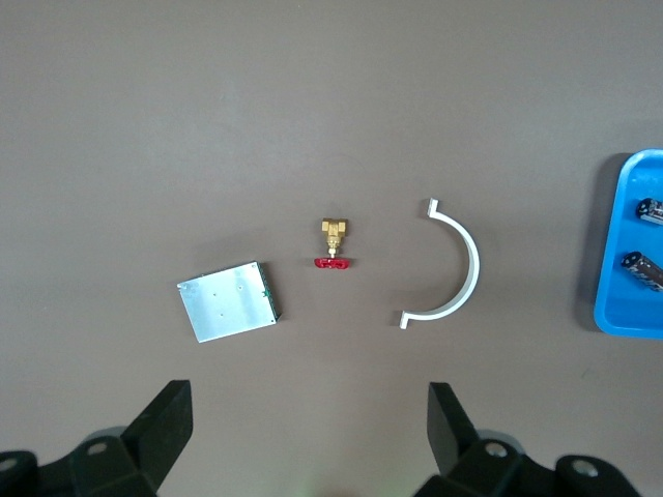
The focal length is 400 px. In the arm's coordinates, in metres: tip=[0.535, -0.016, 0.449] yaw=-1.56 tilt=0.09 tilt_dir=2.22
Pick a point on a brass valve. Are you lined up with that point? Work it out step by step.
Brass valve: at (333, 227)
Spot straight below the gripper: (350, 251)
Gap right in the picture ≈ -0.024 m
Gap up in the picture ≈ 0.039 m
Picture right, in the arm's axes = (cos(yaw), sin(yaw)) = (cos(-1.56), sin(-1.56)) = (0.011, -1.000)
Picture up, in the arm's axes = (-sin(yaw), cos(yaw)) = (1.000, 0.011)
Move = gap right · picture right + gap up · picture up = -0.024 · (0.011, -1.000) + 0.039 · (1.000, 0.011) = (0.039, 0.024) m
Goal = tip + move = (0.535, -0.016) + (0.039, 0.024) = (0.574, 0.008) m
Distance to move = √(0.039² + 0.024²) = 0.046 m
Lined up (within 0.02 m)? 0.046 ≥ 0.02, so no
